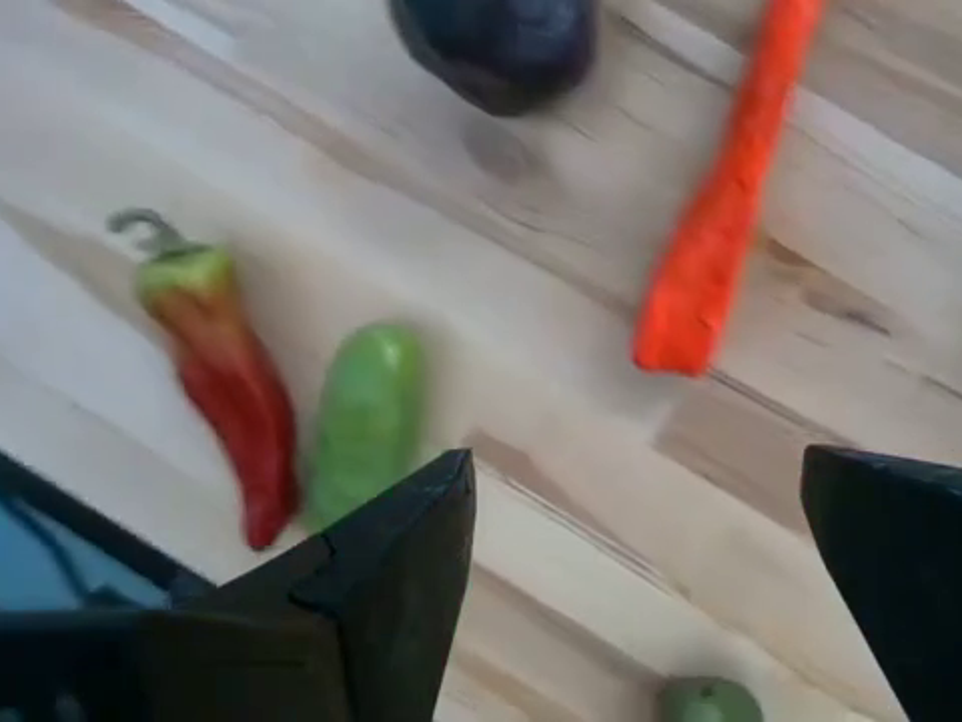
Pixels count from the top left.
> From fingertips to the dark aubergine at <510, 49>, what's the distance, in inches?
The gap is 4.9 in.
